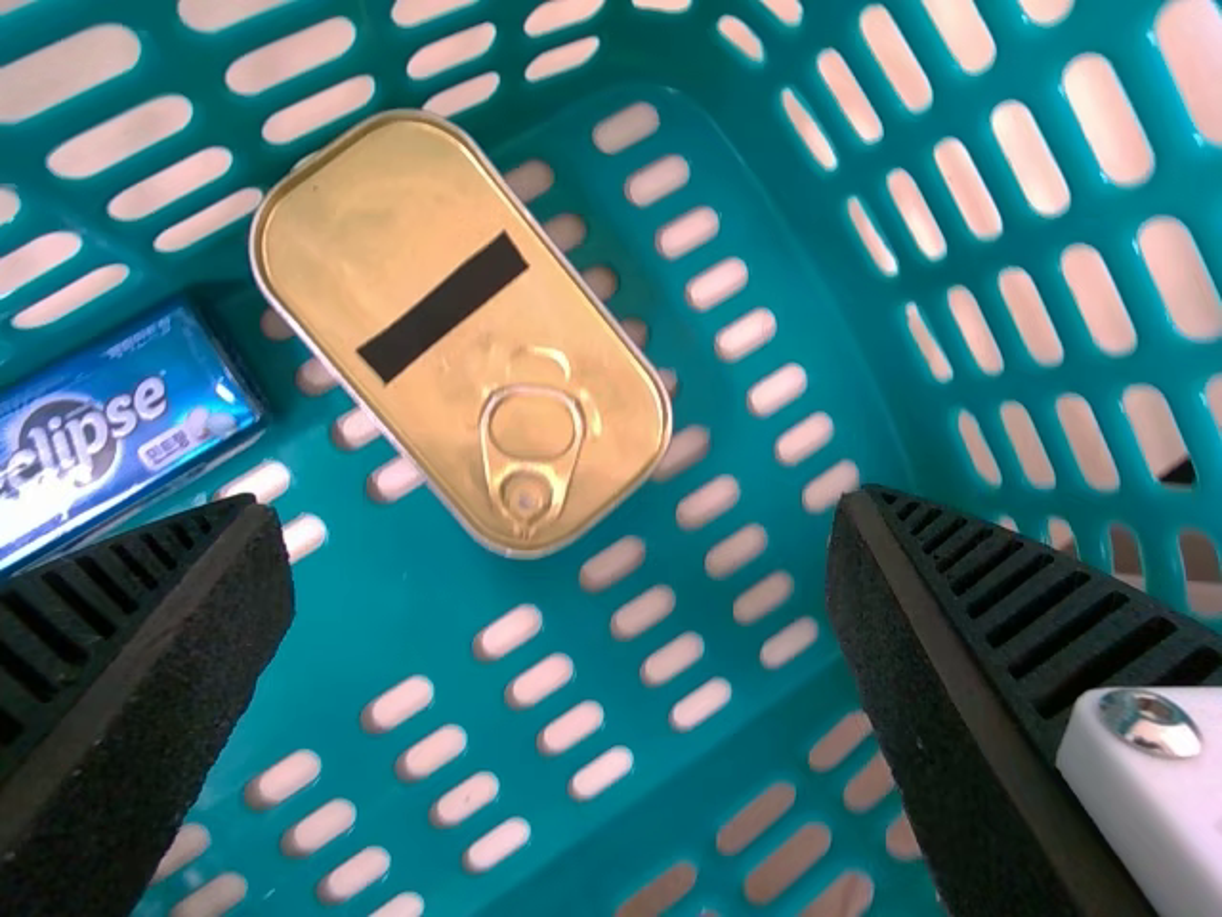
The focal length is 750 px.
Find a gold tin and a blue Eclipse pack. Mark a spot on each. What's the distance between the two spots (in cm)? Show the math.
Gold tin: pixel (438, 287), depth ~ 16.6 cm
Blue Eclipse pack: pixel (121, 426), depth ~ 17.8 cm
Offset across the image ~ 8.5 cm
Depth offset = 17.8 - 16.6 = 1.2 cm
Straight-line distance = sqrt(offset across the image**2 + depth offset**2) = sqrt(8.5**2 + 1.2**2) = 8.6 cm
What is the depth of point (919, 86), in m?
0.168
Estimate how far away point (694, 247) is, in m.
0.227
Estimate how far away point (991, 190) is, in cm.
16.8
